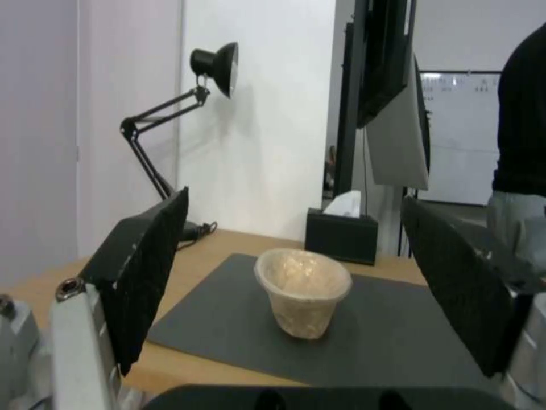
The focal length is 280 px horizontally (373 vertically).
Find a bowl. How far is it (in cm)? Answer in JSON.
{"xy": [304, 282], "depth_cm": 50.2}
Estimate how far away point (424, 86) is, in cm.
265.9
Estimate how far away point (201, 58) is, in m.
0.817
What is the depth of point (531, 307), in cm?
7.3
